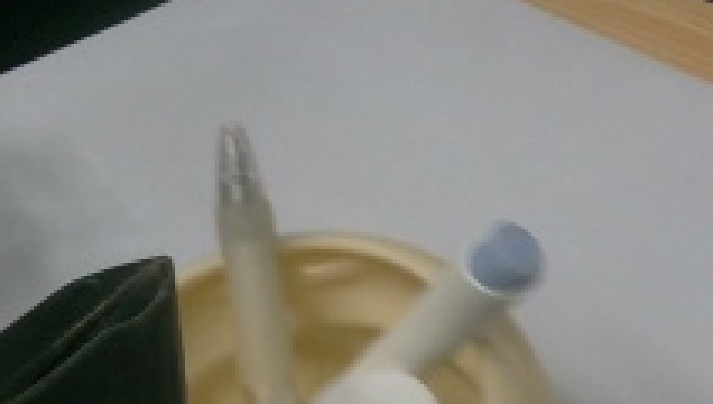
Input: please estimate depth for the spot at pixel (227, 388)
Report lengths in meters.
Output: 0.174 meters
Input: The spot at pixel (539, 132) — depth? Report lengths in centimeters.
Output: 33.1 centimeters
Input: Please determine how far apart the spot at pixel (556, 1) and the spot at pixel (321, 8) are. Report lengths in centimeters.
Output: 14.6 centimeters
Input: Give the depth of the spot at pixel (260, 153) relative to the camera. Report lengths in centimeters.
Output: 35.7 centimeters
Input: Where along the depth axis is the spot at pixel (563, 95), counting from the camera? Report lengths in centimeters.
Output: 34.9 centimeters
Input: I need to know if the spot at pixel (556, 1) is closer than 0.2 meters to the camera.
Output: No
